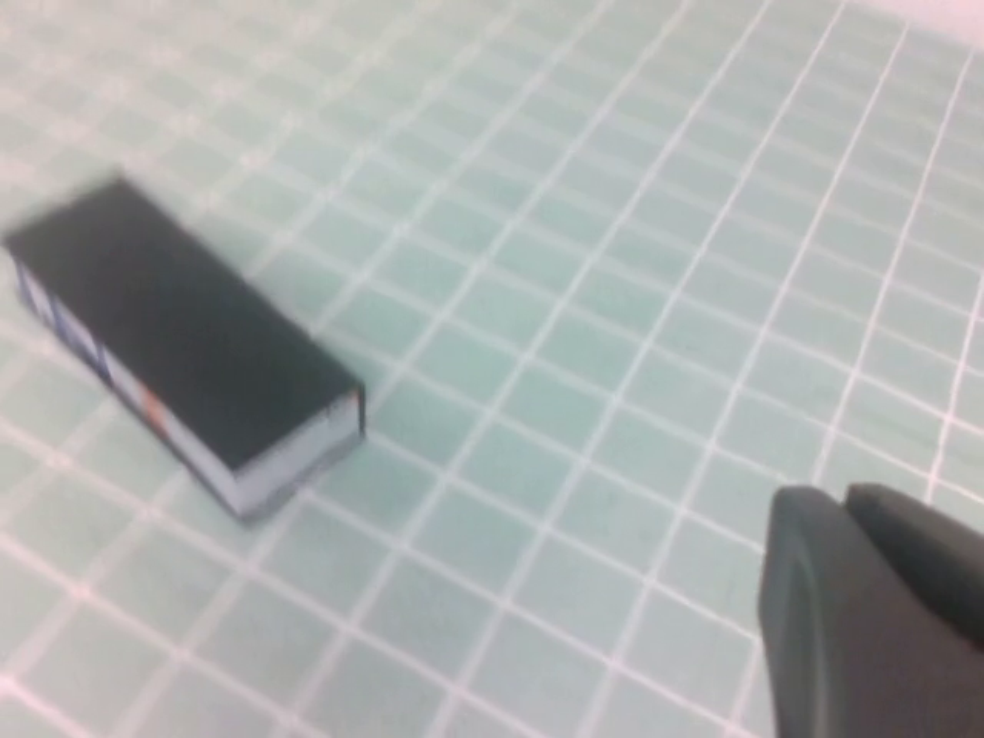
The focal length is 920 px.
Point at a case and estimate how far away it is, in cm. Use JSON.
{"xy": [177, 343], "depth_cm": 39.5}
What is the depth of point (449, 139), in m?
0.568
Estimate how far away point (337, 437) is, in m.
0.404
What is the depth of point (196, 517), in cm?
38.7
